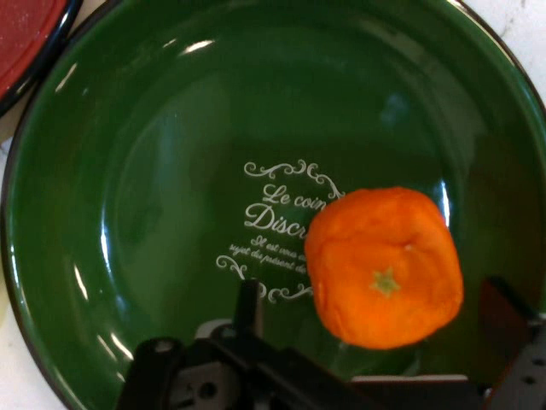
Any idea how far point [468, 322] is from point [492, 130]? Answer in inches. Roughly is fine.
3 inches

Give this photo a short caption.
Orange fruit on a green plate

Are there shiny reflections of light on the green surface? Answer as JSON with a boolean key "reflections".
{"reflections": true}

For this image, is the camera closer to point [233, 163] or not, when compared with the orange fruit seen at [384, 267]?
Nope

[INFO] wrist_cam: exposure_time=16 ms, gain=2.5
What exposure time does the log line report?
The log line reports an exposure time of 16 ms.

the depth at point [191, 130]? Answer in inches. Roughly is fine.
9 inches

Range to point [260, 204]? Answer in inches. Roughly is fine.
9 inches

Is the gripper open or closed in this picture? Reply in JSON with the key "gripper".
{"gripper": "open"}

